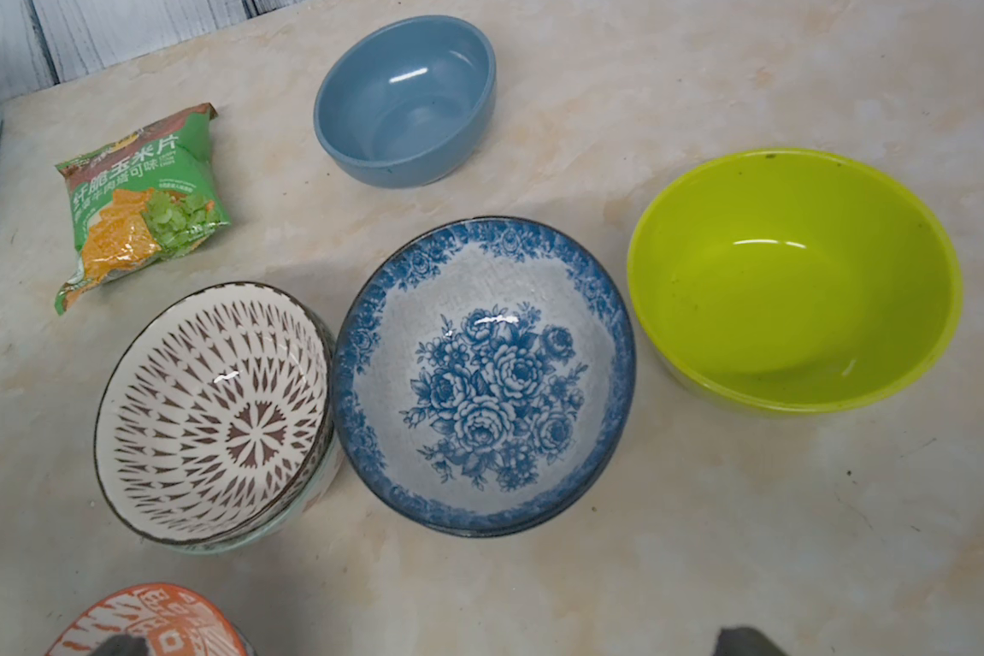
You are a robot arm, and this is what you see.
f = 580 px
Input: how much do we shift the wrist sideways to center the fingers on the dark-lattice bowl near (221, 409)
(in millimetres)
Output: 102 to the left
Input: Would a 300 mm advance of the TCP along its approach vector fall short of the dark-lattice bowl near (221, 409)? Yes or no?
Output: no
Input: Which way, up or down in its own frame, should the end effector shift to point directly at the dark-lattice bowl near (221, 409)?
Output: down
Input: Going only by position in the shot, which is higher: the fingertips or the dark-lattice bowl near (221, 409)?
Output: the dark-lattice bowl near (221, 409)
